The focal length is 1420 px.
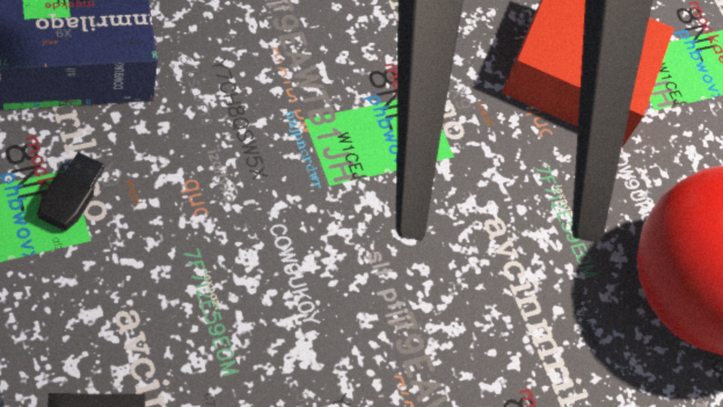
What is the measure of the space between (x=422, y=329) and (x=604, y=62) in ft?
0.76

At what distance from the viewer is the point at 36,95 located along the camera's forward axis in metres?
0.57

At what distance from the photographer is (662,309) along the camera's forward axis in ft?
1.81

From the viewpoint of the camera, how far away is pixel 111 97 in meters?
0.58

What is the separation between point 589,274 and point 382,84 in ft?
0.40

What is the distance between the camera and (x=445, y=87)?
41.6 centimetres

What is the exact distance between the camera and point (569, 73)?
1.973 feet

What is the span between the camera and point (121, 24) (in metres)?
0.57

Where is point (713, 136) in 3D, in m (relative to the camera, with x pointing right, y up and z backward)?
(0.158, 0.030, -0.633)

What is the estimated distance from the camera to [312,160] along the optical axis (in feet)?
1.93

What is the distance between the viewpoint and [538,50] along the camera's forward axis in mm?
604

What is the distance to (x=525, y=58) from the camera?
1.972 feet

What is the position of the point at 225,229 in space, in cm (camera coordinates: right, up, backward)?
(-5.4, -1.0, -56.7)

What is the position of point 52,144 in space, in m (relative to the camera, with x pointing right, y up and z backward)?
(-0.124, 0.024, -0.571)
